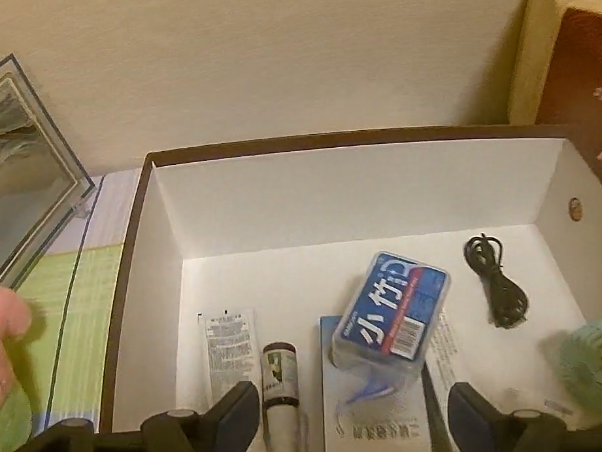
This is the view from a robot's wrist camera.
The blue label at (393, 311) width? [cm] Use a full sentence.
To fit around the blue label at (393, 311), the fingers should spread 4.9 centimetres.
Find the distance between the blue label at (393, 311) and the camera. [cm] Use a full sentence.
The range from the camera to the blue label at (393, 311) is 30.2 centimetres.
